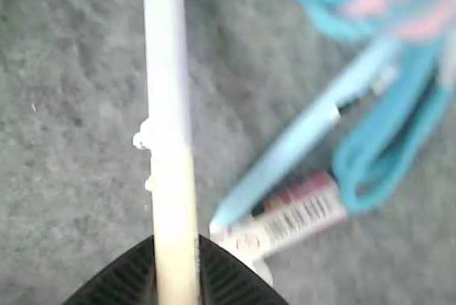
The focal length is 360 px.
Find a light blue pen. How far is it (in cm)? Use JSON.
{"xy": [295, 142], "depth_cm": 14.2}
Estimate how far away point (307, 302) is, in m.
0.19
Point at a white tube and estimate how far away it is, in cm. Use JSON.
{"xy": [174, 213], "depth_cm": 11.2}
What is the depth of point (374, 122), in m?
0.14
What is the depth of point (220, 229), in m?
0.16
